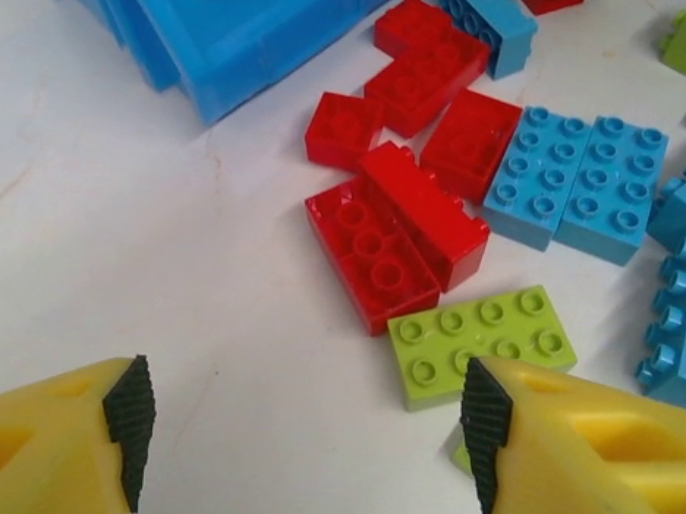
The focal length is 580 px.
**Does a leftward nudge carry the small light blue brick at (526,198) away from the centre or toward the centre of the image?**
toward the centre

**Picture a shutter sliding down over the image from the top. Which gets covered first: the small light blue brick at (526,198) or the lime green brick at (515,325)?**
the small light blue brick

